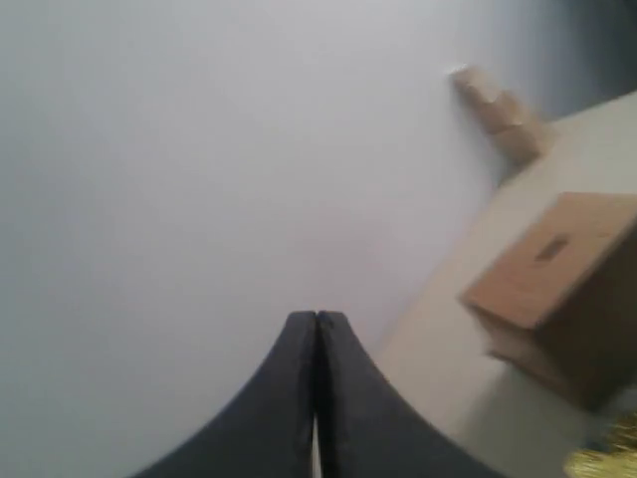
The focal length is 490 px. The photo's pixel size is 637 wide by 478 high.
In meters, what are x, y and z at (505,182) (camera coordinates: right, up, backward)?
(0.384, 0.070, -1.002)

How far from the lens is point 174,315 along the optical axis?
0.649m

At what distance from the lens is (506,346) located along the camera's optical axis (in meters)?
0.539

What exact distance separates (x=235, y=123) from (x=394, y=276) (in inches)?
14.35

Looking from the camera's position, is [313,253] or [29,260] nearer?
[29,260]

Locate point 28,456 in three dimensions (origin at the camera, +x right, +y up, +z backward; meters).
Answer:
(-0.324, -0.269, -0.555)

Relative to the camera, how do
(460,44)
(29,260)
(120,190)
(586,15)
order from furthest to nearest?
(586,15), (460,44), (120,190), (29,260)

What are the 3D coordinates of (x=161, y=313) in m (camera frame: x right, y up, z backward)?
(-0.202, -0.125, -0.641)

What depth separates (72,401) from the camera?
582 mm

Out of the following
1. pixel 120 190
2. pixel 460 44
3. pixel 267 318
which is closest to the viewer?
pixel 120 190

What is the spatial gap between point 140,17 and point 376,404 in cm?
71.4

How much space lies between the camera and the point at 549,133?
3.312 feet

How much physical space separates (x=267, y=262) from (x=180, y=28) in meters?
0.356

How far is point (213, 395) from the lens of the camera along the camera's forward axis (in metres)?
0.662

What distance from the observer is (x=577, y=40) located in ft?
3.837

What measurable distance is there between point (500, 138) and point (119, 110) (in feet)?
2.398

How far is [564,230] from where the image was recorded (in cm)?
52.3

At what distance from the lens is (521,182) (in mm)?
962

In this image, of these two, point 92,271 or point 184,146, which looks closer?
point 92,271

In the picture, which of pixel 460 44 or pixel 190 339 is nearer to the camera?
pixel 190 339

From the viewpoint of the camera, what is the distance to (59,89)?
618 mm

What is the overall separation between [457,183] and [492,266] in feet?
1.279

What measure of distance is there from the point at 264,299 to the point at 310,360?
631 millimetres
